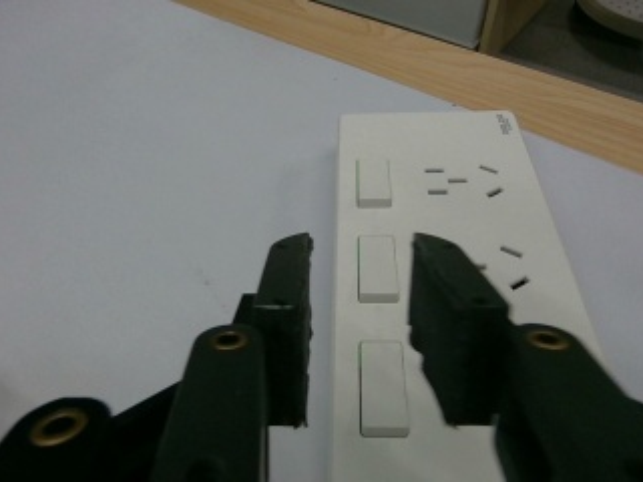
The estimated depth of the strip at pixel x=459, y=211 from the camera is 0.173 meters.
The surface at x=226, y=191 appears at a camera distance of 0.224 meters.
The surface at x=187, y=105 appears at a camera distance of 0.274 meters.
